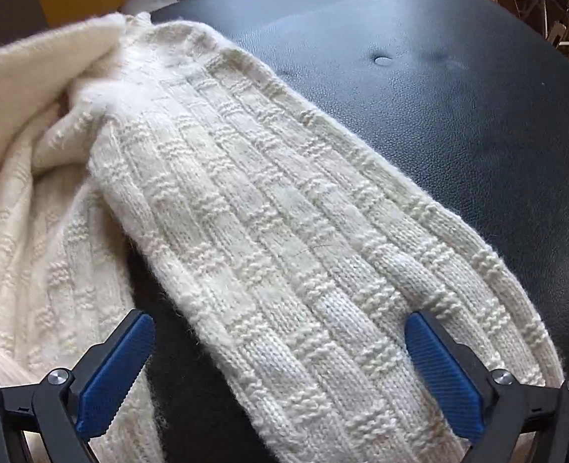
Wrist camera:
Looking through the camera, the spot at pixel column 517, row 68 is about 6.9 inches away.
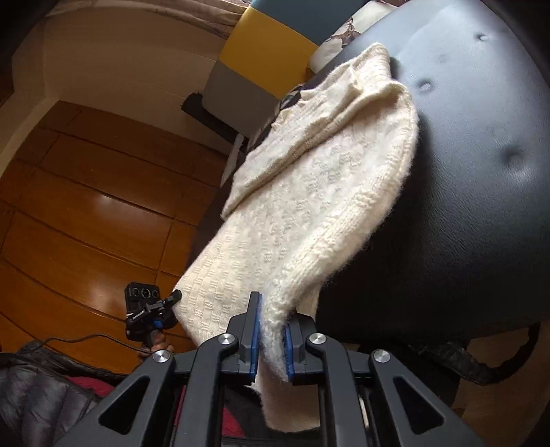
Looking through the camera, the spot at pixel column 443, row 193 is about 4.4 inches away.
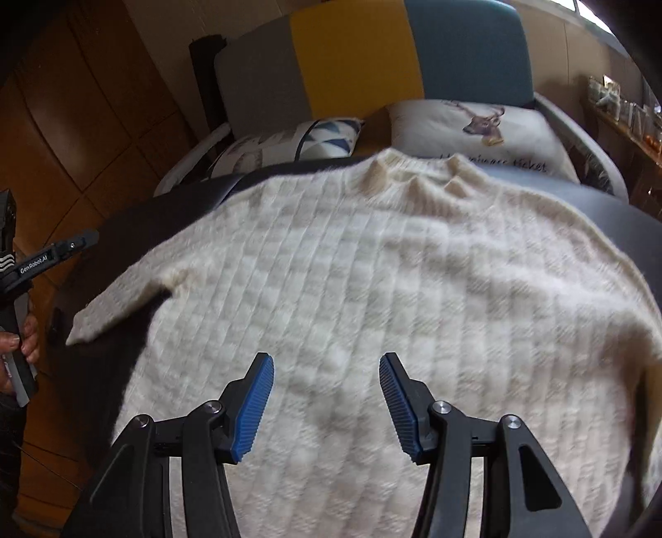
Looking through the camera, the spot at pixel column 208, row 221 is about 12.0 inches away.
